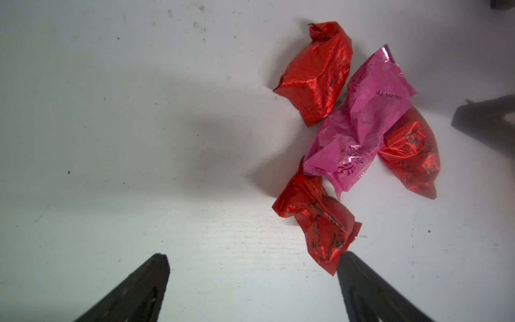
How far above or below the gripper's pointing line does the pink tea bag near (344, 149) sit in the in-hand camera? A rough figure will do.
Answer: Up by 3 cm
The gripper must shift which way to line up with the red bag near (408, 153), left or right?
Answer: Right
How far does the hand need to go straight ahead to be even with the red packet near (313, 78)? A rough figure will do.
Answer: 10 cm
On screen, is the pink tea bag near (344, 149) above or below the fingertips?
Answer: Above
